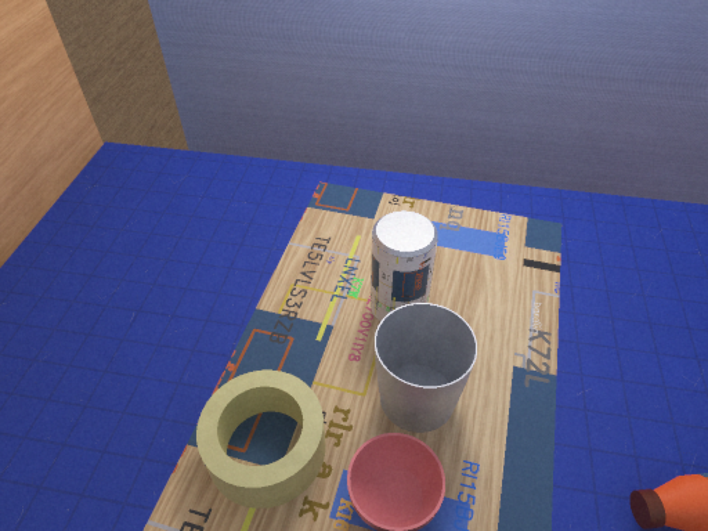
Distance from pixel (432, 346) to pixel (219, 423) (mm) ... 218 mm
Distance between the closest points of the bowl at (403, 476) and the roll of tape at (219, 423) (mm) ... 30 mm
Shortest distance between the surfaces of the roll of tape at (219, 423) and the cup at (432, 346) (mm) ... 58 mm
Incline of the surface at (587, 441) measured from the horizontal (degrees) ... 0°
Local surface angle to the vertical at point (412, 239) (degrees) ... 90°
